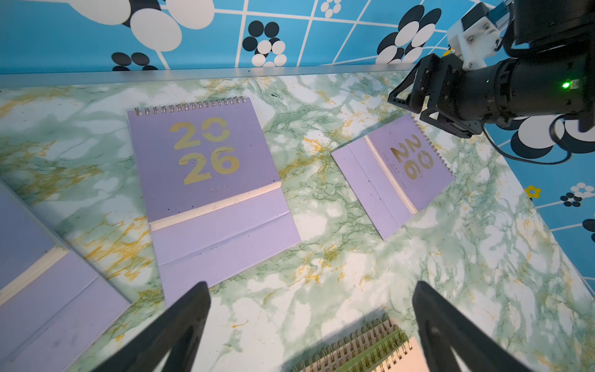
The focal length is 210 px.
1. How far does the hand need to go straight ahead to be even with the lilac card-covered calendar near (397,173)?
approximately 272 mm
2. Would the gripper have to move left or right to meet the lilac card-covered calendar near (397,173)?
right
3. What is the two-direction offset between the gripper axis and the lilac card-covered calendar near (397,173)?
right by 162 mm and down by 79 mm
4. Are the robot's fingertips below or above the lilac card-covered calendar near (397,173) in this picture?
below
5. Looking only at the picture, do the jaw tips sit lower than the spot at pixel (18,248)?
yes
